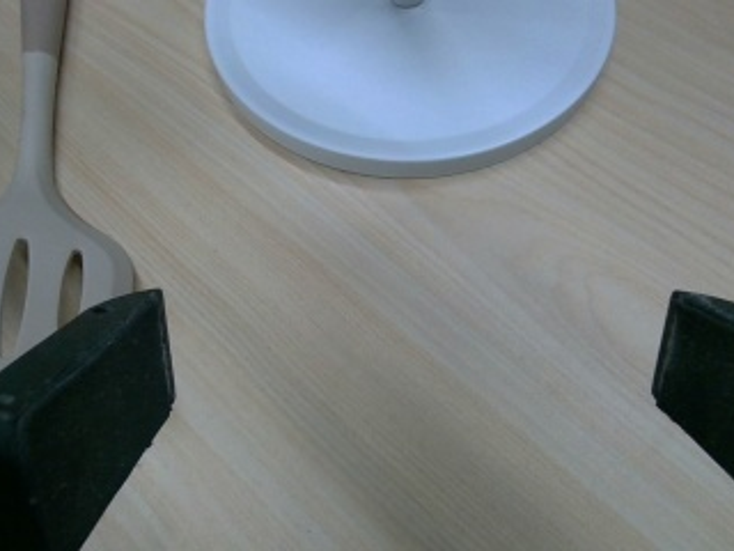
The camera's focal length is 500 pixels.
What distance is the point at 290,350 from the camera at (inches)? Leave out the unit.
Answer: 7.8
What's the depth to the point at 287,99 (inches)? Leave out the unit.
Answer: 9.2
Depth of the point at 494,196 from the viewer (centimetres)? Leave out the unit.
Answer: 22.1
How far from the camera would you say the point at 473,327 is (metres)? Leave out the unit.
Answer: 0.198
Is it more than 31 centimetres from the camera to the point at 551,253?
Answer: No
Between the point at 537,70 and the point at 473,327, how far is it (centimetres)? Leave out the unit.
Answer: 12.8
